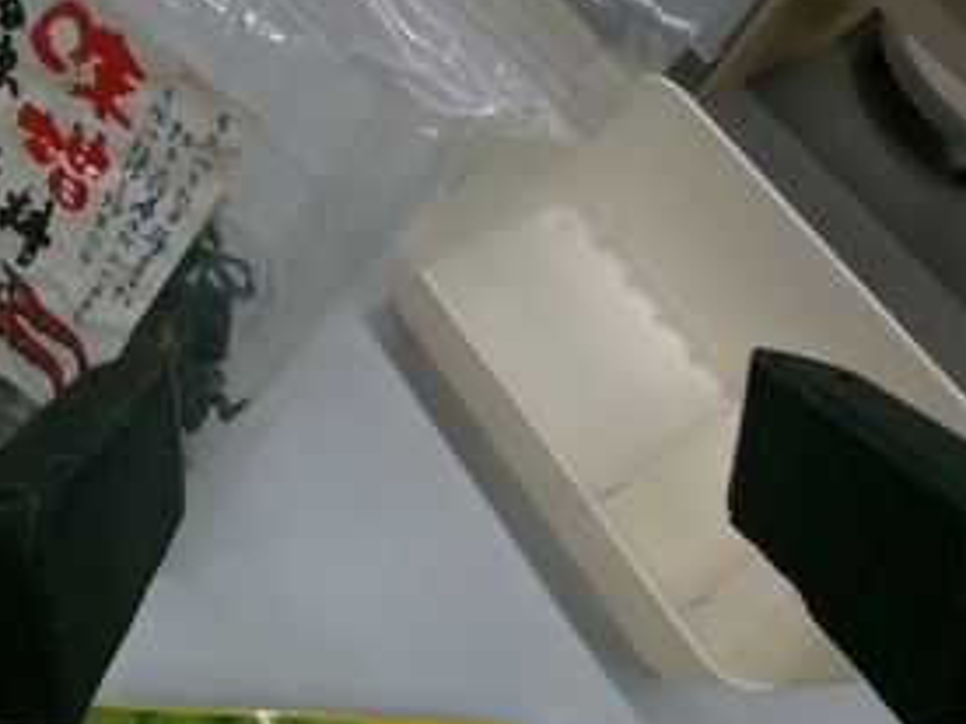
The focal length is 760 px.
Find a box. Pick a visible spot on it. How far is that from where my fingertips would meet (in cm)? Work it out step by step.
Where the fingertips would meet: at (454, 386), depth ≈ 11.2 cm
Box: at (628, 267), depth ≈ 39.2 cm
Forward = object depth − fingertip depth = 39.2 − 11.2 = 28.0 cm
Right of the fingertips ≈ 11.2 cm
Down from the fingertips ≈ -4.5 cm
Total distance = √(forward² + right² + down²) = √(28.0² + 11.2² + (-4.5)²) = 30.5 cm
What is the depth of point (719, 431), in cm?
36.3
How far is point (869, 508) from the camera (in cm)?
7.6
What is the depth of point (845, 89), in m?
1.622
